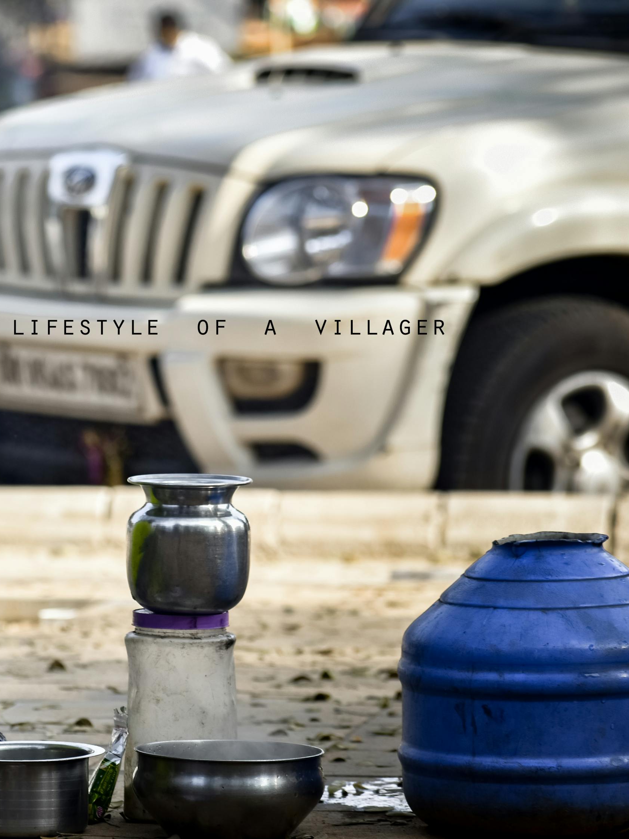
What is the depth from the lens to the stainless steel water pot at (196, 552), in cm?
586.0
